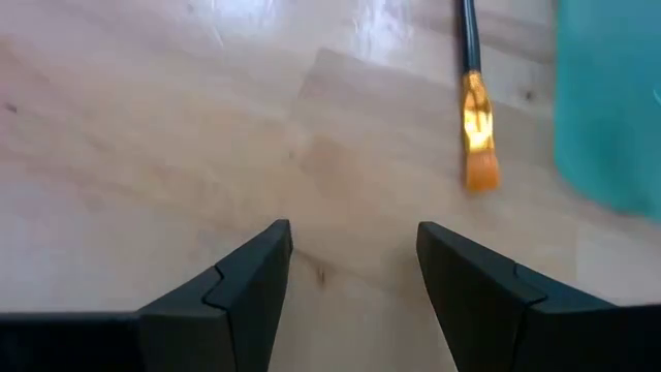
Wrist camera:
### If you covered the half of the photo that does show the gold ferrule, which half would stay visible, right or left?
left

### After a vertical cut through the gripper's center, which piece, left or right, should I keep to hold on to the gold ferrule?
right

